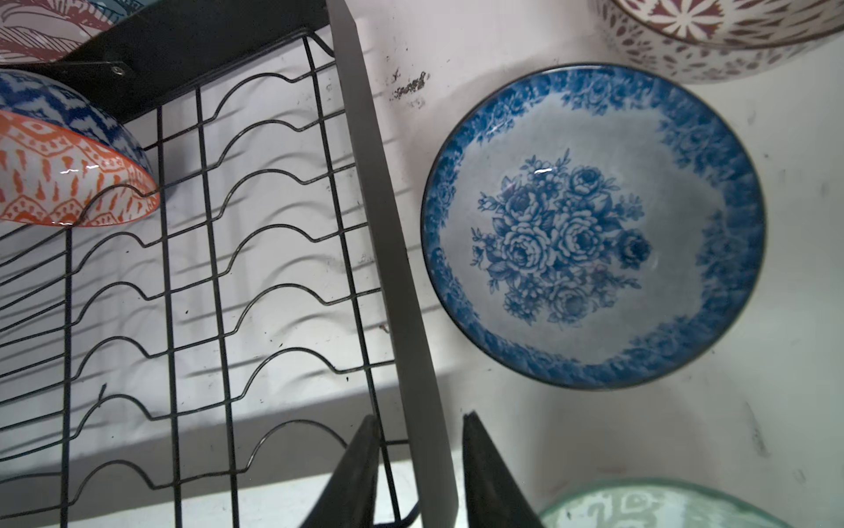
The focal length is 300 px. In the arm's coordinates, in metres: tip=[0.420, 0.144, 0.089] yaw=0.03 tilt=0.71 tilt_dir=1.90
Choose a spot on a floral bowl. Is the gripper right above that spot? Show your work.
Floral bowl: pixel (594, 229)
Going straight down, the gripper lands at: (450, 384)
Offset right in the picture ≈ 0.078 m
Offset up in the picture ≈ 0.074 m
Picture right, in the arm's axes = (cos(yaw), sin(yaw)) = (cos(0.03), sin(0.03)) = (1.000, 0.030)
Picture up, in the arm's axes = (-sin(yaw), cos(yaw)) = (-0.030, 1.000)
Move = offset right * picture right + offset up * picture up = 0.078 * (1.000, 0.030) + 0.074 * (-0.030, 1.000) = (0.076, 0.076) m
Goal = tip + move = (0.420, 0.144) + (0.076, 0.076) = (0.496, 0.220) m
Distance to move = sqrt(0.076^2 + 0.076^2) = 0.107 m
Lined up (within 0.02 m)? 0.107 >= 0.02, so no
